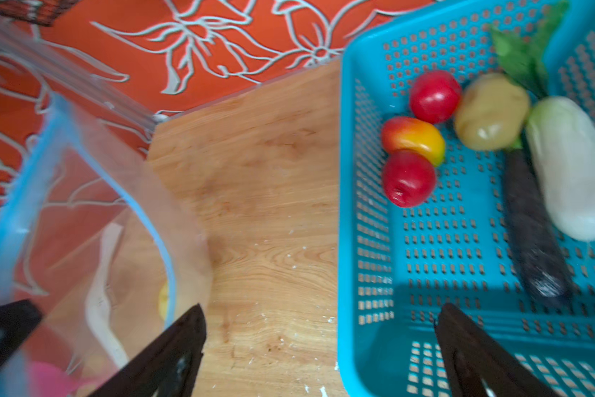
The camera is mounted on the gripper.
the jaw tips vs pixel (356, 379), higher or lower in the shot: Higher.
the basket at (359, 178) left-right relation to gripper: Right.
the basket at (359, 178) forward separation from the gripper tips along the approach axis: 16.5 centimeters.
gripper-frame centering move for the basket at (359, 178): Right by 4.1 centimeters, then down by 2.8 centimeters.
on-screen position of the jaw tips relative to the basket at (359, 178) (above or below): Below.
